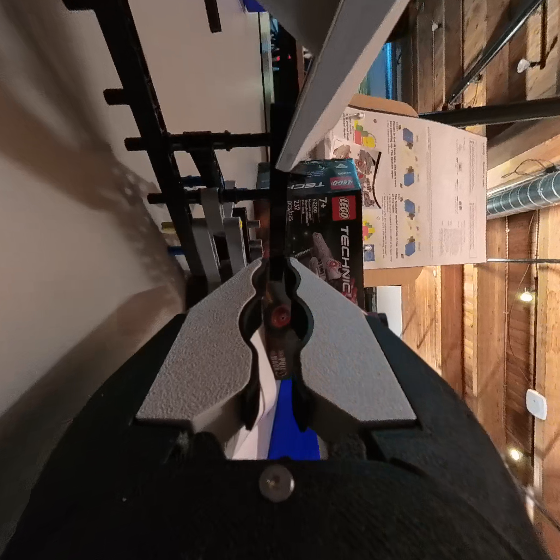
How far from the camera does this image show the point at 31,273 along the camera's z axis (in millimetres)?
77

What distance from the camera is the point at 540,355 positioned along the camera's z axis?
3052mm

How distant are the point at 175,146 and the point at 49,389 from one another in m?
0.09

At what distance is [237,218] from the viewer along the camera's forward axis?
131 mm

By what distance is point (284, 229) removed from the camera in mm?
131

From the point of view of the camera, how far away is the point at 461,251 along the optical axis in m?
0.62

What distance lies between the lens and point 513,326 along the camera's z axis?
3986 mm

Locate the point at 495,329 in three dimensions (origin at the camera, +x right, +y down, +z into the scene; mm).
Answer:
(3143, 722, 4184)

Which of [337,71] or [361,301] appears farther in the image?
[361,301]

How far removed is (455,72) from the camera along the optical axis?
5009 mm

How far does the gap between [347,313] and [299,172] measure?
340 mm

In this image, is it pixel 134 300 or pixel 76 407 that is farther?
pixel 134 300

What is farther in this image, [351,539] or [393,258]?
[393,258]

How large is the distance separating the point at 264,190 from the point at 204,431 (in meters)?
0.10

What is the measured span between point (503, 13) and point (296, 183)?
5.68m

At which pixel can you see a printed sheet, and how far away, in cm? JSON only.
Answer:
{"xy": [432, 196], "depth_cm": 57.6}

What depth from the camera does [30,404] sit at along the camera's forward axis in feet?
0.24

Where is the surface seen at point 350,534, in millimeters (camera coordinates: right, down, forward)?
(11, 39, 43)
